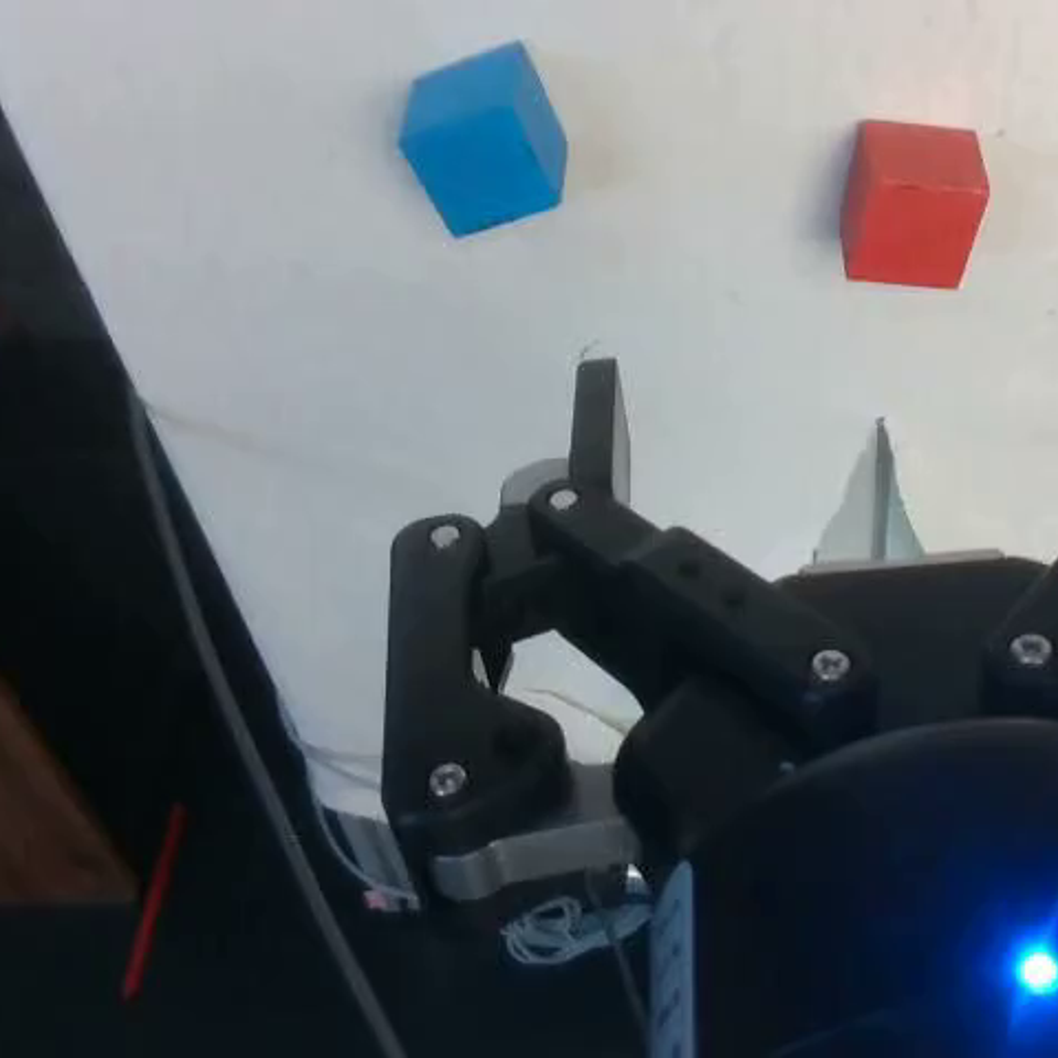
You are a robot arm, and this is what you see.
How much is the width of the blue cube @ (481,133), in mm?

approx. 64 mm

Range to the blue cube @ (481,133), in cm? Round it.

approx. 52 cm

